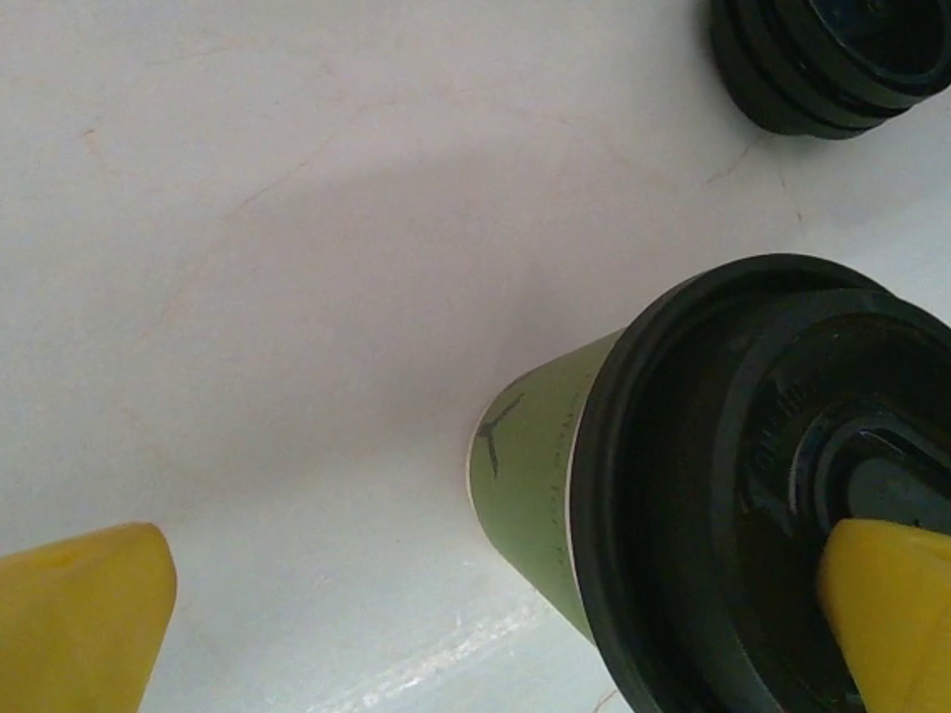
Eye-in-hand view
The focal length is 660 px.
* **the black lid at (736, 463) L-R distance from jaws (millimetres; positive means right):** 33
